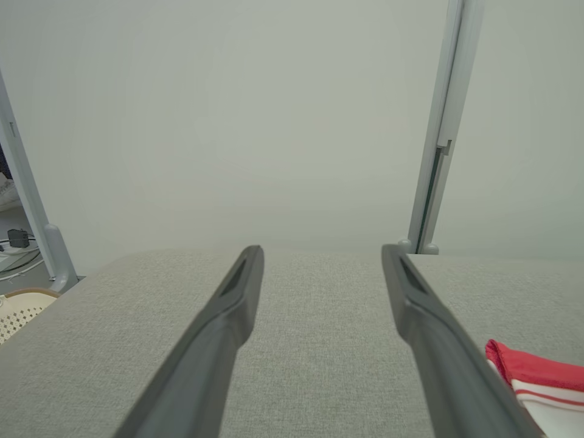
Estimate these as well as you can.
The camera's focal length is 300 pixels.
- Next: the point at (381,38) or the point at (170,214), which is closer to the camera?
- the point at (381,38)
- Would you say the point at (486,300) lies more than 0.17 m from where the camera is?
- yes
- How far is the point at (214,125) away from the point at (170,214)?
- about 0.274 m
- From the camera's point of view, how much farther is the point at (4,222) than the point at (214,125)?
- about 0.718 m
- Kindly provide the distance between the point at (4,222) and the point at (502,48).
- about 1.964 m
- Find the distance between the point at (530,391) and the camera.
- about 0.207 m
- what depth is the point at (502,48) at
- about 0.562 m
